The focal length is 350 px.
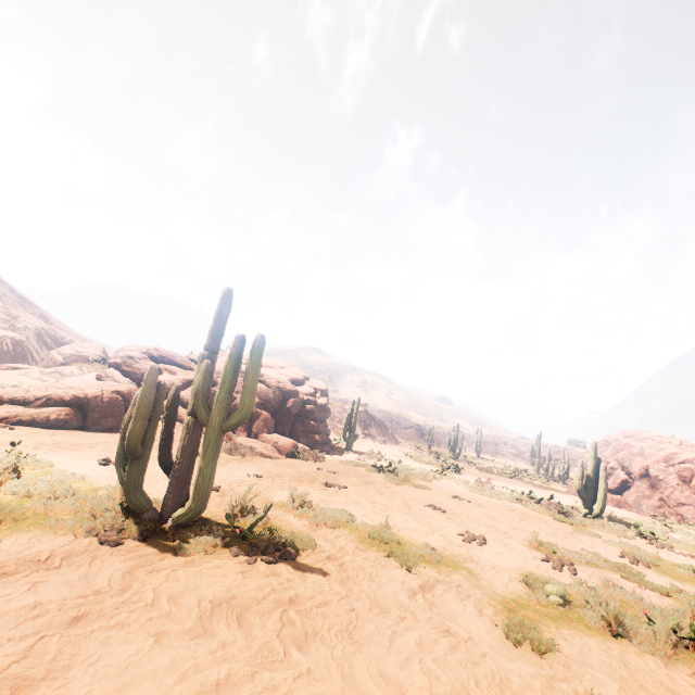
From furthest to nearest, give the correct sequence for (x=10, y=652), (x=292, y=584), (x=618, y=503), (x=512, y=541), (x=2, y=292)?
(x=2, y=292) → (x=618, y=503) → (x=512, y=541) → (x=292, y=584) → (x=10, y=652)

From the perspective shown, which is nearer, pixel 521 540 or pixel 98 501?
pixel 98 501

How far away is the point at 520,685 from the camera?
10.4 feet

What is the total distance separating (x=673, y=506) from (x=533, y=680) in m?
21.7

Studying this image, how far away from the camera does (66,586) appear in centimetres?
334

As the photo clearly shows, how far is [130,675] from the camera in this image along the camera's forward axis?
248cm

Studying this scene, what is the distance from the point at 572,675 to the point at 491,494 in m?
11.7

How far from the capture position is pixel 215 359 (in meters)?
6.08

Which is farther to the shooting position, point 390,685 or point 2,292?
point 2,292

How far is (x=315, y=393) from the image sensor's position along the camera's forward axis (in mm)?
21359

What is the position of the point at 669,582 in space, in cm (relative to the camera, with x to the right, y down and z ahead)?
(640, 467, 690)

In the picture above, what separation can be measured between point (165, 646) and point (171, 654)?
0.13m

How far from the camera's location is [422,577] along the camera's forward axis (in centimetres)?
518

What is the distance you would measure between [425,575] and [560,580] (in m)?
2.85

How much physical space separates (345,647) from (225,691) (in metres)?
1.14

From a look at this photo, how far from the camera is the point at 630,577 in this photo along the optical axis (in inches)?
271

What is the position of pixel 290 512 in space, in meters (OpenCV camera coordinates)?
(-1.16, 3.34, 7.06)

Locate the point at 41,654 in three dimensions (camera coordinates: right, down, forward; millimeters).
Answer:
(-2225, 2233, 2529)

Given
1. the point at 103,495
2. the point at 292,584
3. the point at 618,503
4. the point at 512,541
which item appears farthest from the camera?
the point at 618,503

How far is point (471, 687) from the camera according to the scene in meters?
3.04

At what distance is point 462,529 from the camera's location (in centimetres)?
830

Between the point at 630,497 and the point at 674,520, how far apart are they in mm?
2534

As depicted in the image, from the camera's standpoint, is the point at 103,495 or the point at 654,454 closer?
the point at 103,495
